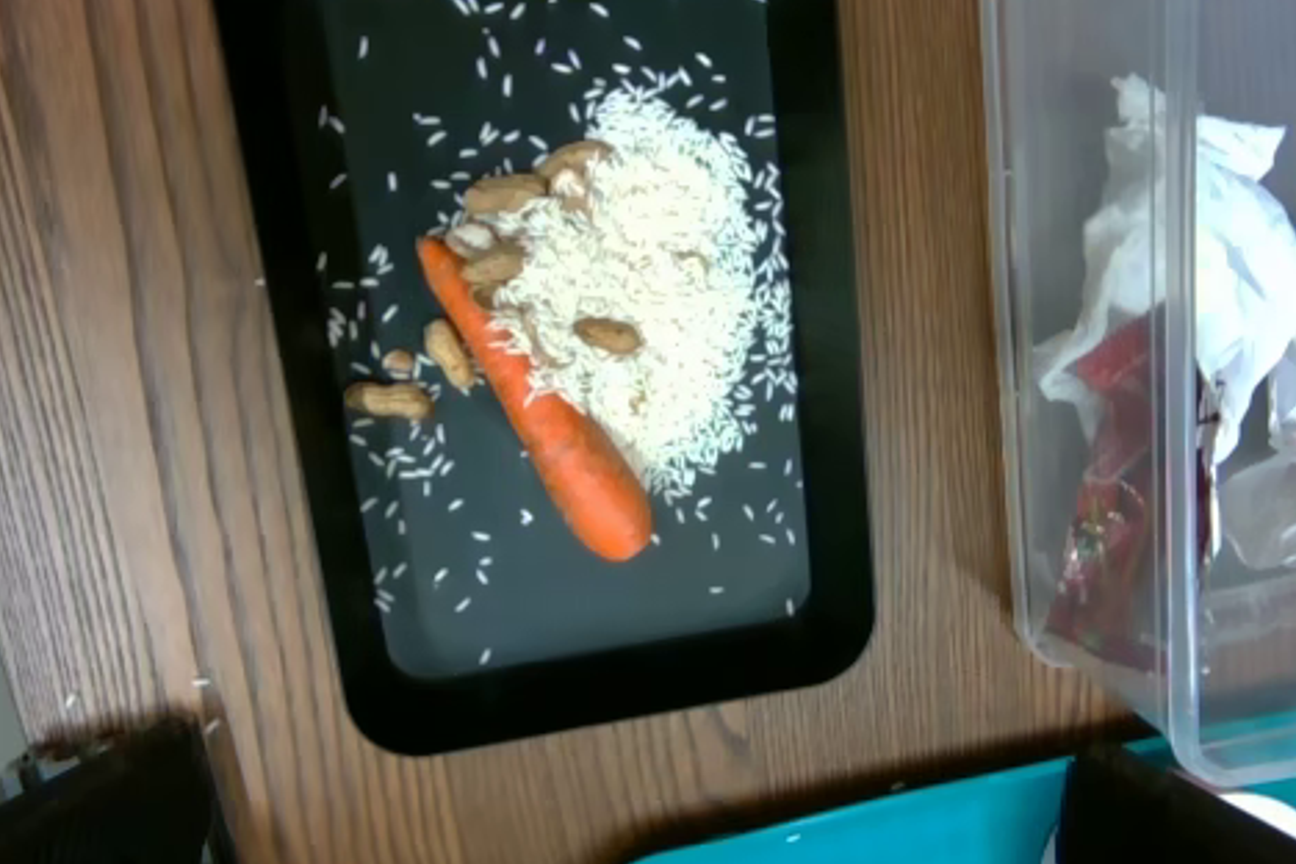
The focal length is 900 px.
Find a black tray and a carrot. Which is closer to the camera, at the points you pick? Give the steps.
Black tray: pixel (826, 513), depth: about 35.0 cm
Carrot: pixel (538, 433), depth: about 30.4 cm
Depths: 30.4 < 35.0
Answer: carrot
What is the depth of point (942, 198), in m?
0.338
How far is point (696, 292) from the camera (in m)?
0.320
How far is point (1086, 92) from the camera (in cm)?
31.4
